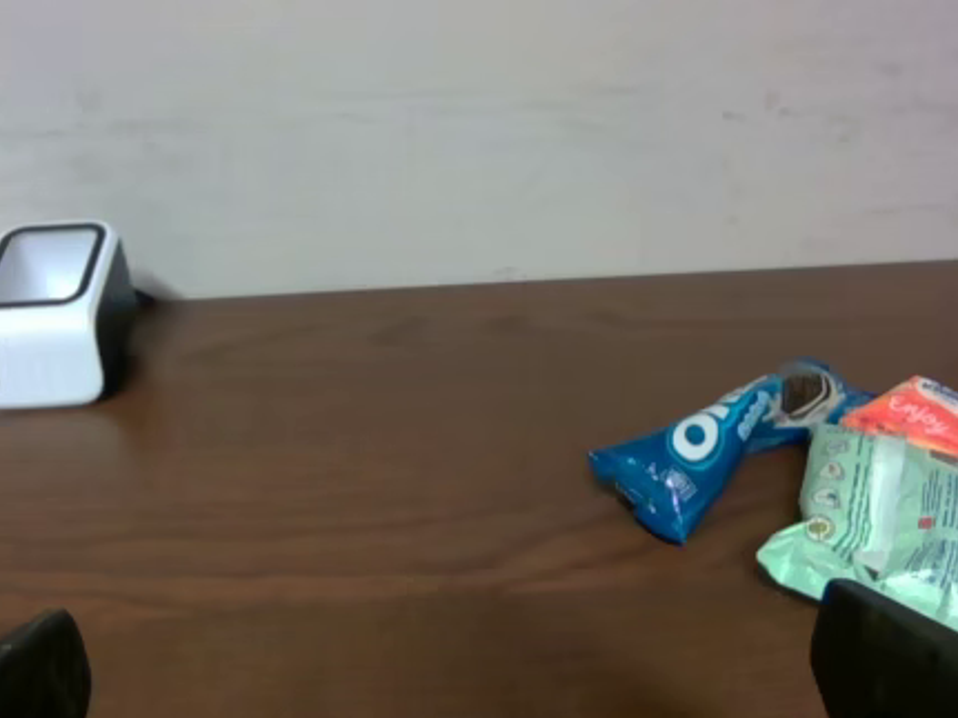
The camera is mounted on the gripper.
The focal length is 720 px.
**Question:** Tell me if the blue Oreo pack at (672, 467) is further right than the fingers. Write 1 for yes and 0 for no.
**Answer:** 1

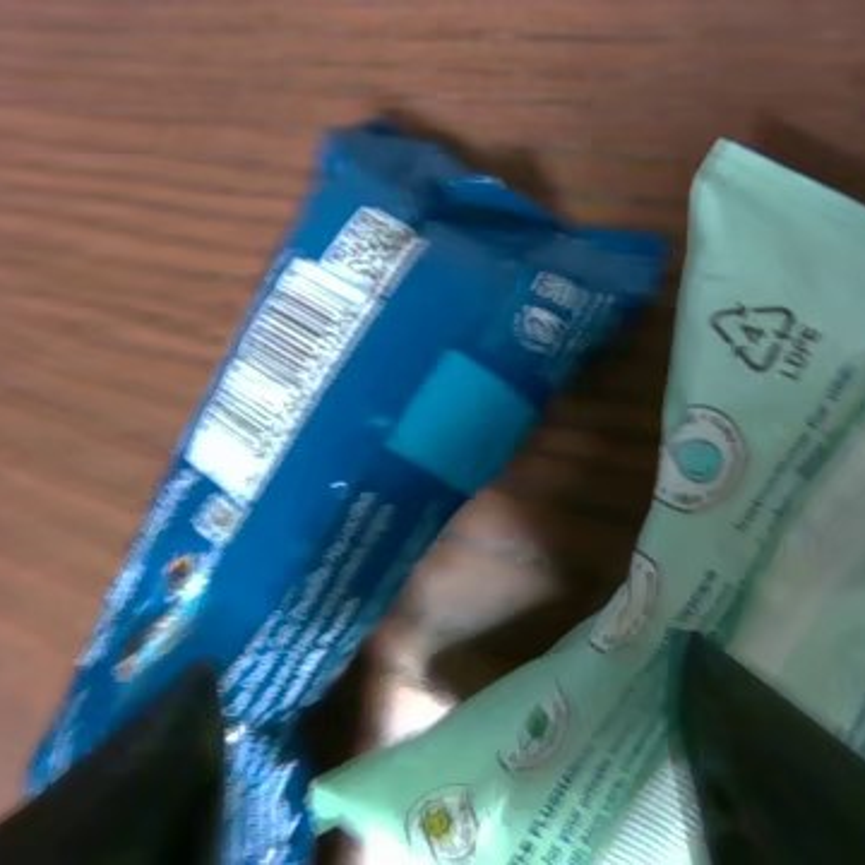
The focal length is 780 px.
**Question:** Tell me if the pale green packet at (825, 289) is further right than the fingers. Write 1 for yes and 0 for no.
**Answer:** 1

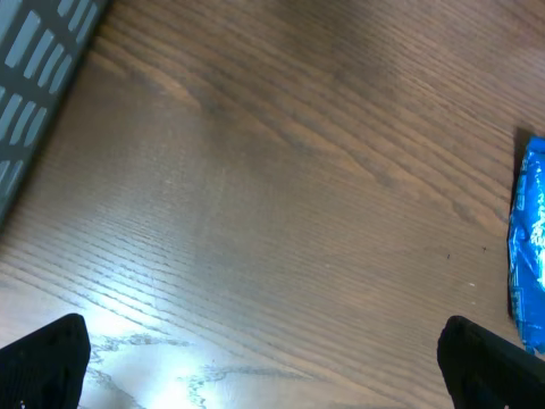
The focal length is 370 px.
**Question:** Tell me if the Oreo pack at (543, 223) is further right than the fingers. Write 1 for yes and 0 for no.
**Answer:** 1

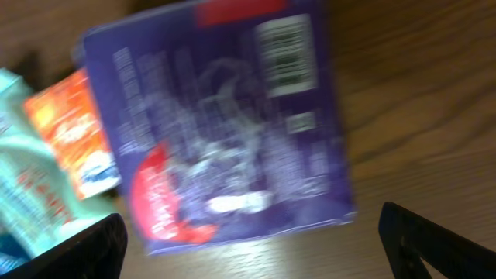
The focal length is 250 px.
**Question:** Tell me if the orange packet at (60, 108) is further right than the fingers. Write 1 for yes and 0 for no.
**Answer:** 0

